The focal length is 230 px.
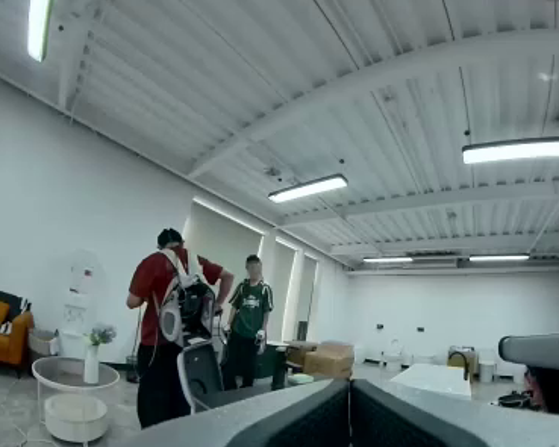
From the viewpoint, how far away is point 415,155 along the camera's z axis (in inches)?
87.91

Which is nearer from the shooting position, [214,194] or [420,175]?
[420,175]

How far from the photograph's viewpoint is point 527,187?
1.770 meters

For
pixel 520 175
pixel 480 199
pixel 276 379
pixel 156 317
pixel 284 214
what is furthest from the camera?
pixel 284 214

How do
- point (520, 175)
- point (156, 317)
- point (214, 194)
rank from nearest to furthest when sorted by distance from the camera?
point (156, 317), point (520, 175), point (214, 194)

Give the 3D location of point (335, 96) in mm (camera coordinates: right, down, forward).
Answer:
(390, -1027, 1726)

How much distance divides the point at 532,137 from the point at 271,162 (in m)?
2.995

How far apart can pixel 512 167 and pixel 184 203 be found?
14.584ft

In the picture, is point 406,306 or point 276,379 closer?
point 276,379

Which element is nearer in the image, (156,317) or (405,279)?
(156,317)

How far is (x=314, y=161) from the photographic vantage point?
2.881 meters

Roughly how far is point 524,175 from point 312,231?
393.1 cm

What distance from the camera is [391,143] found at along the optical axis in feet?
7.264

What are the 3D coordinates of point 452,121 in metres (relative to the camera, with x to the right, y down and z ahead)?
(1.500, -1.031, 1.685)

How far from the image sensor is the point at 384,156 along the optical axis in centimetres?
242.4

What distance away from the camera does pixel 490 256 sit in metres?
3.075

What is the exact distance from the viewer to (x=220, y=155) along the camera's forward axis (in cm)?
288.2

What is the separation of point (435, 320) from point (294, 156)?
4231 mm

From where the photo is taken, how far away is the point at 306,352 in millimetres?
3752

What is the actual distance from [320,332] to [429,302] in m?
2.568

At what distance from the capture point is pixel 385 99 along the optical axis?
1789mm

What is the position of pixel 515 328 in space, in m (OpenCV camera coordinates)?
(4.595, 1.951, 2.621)

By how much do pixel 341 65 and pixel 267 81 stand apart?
66.2cm
